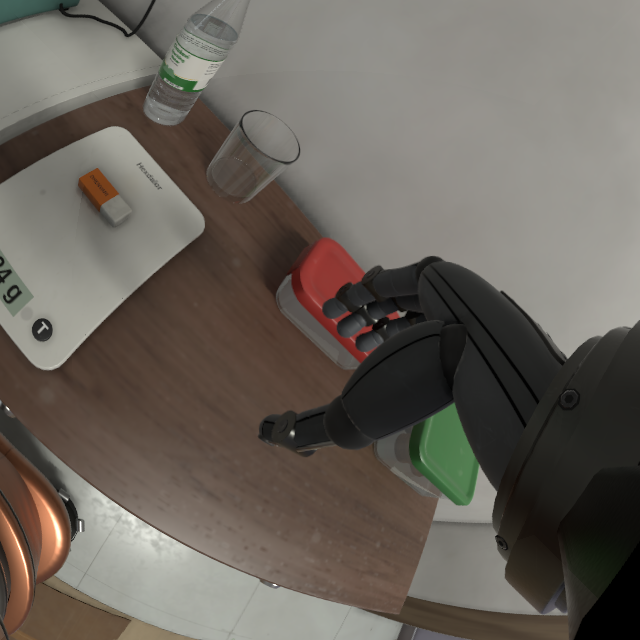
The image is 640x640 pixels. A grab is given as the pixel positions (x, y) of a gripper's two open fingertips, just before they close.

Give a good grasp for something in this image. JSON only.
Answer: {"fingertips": [[85, 211], [121, 188]]}

